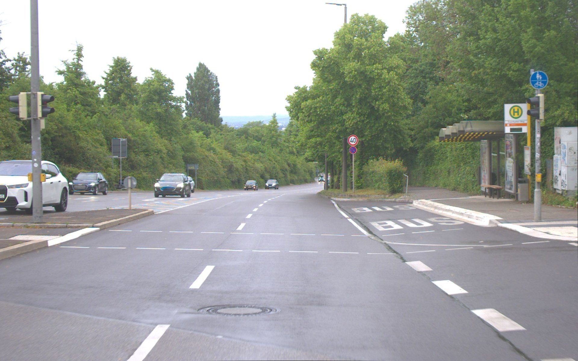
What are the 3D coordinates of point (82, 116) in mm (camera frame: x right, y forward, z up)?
(-15706, 79163, 4622)

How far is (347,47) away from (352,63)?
32.8 feet

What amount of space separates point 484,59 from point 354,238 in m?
14.2

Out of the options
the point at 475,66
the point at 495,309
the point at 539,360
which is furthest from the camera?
the point at 475,66

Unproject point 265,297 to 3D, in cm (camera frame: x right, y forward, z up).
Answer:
(-26, 1228, -142)

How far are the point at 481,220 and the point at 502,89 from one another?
8.81 meters

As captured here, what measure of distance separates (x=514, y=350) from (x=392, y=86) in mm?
48086

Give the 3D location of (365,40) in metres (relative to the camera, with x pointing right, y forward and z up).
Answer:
(4.35, 57.42, 7.55)

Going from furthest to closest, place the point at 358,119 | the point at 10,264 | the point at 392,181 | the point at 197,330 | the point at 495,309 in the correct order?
1. the point at 358,119
2. the point at 392,181
3. the point at 10,264
4. the point at 495,309
5. the point at 197,330

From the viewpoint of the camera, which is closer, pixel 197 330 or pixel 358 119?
pixel 197 330

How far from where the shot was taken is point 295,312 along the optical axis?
1084 cm

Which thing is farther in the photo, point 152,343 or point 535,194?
point 535,194

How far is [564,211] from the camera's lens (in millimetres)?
27527

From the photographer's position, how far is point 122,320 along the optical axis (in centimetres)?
998

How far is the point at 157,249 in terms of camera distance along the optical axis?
18.6m

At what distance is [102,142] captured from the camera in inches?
3127

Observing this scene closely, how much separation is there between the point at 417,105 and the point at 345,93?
4328mm

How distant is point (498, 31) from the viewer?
111 ft

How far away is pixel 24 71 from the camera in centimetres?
7618

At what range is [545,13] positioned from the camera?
32474 mm

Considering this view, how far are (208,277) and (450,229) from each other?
1120 cm

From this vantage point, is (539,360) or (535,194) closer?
(539,360)

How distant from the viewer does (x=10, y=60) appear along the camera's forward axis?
70.0 meters
